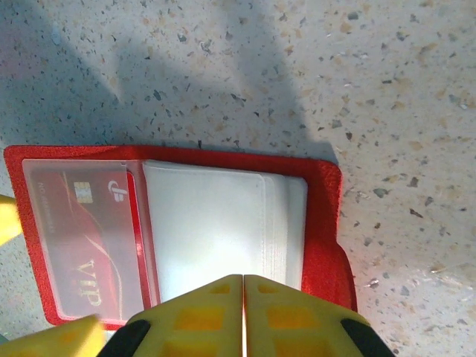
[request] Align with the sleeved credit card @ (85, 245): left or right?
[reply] Left.
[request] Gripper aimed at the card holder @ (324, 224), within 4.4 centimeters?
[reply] Yes.
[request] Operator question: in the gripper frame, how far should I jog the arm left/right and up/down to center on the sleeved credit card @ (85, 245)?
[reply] 8.1 centimeters left / 2.3 centimeters down.
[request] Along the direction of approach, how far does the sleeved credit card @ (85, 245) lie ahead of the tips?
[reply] ~5.1 centimeters.
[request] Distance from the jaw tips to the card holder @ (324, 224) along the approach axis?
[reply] ~1.9 centimeters.
